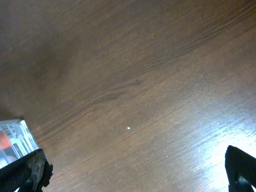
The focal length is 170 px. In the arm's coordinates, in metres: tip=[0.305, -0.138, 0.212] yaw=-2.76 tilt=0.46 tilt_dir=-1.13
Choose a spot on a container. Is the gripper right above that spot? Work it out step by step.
Container: pixel (4, 139)
Spot straight below the gripper: (132, 118)
Gap right in the picture ≈ -0.184 m
Gap up in the picture ≈ -0.027 m
Picture right, in the arm's axes = (cos(yaw), sin(yaw)) = (cos(-2.76), sin(-2.76)) = (-0.928, -0.372)
Picture up, in the arm's axes = (-sin(yaw), cos(yaw)) = (0.372, -0.928)
Move = gap right × picture right + gap up × picture up = -0.184 × (-0.928, -0.372) + (-0.027) × (0.372, -0.928) = (0.161, 0.094) m
New position = tip + move = (0.305, -0.138) + (0.161, 0.094) = (0.466, -0.044) m
Length of the move = √(0.161² + 0.094²) = 0.186 m
Lined up (within 0.02 m)? 0.186 ≥ 0.02, so no
